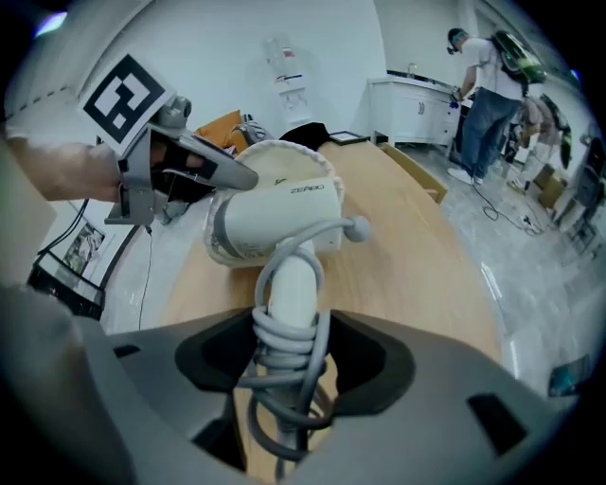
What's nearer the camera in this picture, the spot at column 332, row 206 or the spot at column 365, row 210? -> The spot at column 332, row 206
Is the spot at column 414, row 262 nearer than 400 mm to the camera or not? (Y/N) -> Y
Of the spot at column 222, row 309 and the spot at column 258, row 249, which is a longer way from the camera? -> The spot at column 222, row 309
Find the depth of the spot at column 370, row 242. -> About 183 mm
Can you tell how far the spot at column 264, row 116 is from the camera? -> About 1266 mm
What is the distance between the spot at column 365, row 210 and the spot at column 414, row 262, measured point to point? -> About 110 mm
